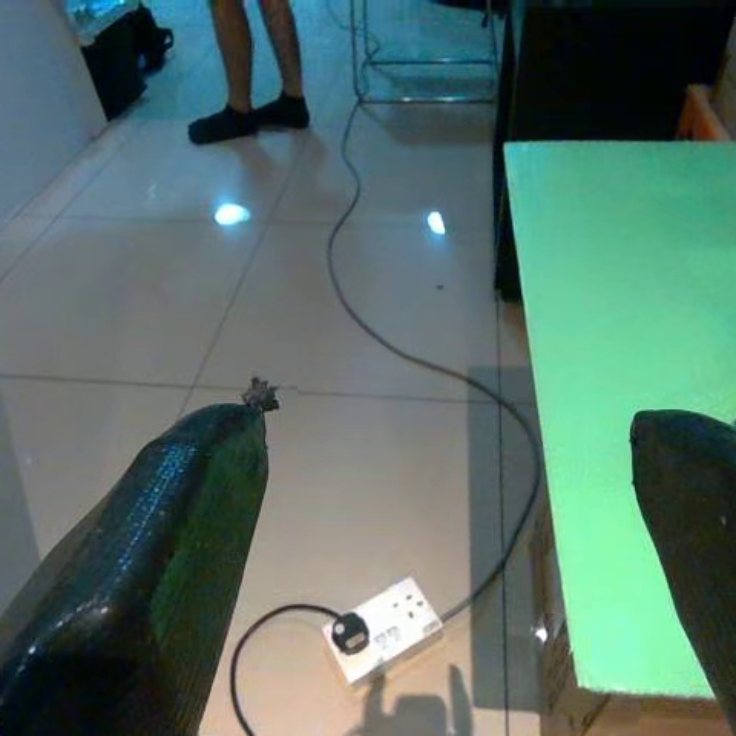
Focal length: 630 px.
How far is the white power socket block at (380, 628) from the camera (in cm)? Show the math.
Real span ≈ 7.7 cm
Opposite edges: (365, 603), (398, 658)
Apparent span = √((398 - 365)² + (658 - 603)²) = 64 px
Distance = focal length × real span / apparent span = 630 × 7.7 / 64 = 75.8 cm
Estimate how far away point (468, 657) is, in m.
0.757
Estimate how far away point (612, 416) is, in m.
0.311
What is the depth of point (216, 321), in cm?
115.7
